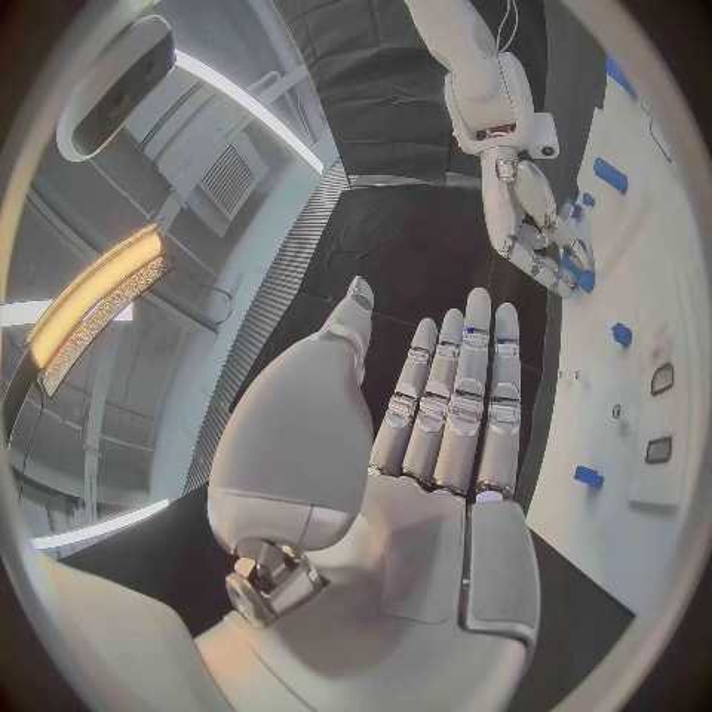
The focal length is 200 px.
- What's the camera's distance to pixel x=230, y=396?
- 4.1ft
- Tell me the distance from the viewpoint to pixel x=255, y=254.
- 5.3ft
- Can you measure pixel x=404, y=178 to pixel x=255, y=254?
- 4.4ft
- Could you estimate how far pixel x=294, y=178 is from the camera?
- 5.9ft
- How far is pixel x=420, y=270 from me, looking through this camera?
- 3.0ft
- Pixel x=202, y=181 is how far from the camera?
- 4.0ft
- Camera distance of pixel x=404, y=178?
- 3.8ft
